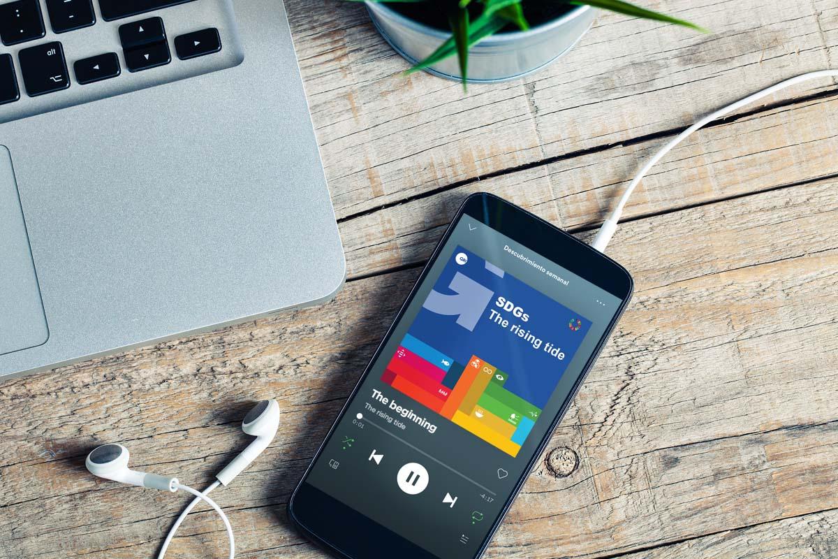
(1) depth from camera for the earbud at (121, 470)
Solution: The earbud at (121, 470) sits about 0.357 m away.
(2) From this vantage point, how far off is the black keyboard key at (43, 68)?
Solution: Estimated at 0.337 m.
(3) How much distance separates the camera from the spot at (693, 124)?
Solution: The spot at (693, 124) sits about 0.369 m away.
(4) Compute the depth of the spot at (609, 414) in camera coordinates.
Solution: Estimated at 0.370 m.
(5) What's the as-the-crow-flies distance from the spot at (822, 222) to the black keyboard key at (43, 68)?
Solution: 0.297 m or so.
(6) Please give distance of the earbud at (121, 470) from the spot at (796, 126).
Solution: About 0.290 m apart.
